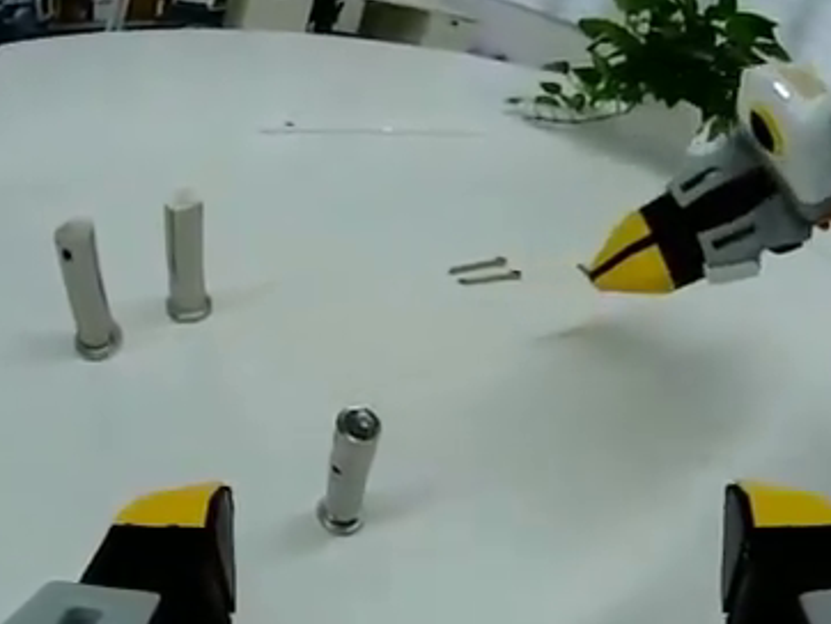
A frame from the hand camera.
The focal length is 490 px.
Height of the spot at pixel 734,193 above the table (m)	0.129
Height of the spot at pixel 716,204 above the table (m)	0.119
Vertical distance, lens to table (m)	0.179
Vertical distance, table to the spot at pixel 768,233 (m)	0.124
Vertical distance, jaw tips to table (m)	0.072
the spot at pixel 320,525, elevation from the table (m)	0.000
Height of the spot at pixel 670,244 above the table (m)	0.089
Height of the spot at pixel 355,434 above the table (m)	0.064
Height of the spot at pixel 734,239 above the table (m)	0.110
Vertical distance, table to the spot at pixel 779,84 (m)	0.196
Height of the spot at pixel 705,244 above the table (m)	0.100
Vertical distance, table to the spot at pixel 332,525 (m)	0.000
